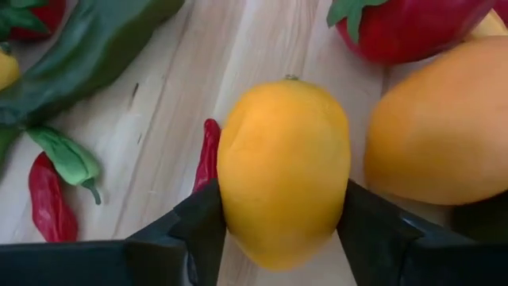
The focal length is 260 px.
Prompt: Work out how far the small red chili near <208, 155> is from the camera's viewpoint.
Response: 13.2 cm.

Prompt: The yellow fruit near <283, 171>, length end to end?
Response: 7.2 cm.

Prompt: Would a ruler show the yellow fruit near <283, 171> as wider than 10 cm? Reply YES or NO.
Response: NO.

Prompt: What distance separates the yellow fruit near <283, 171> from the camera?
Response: 8.3 cm.

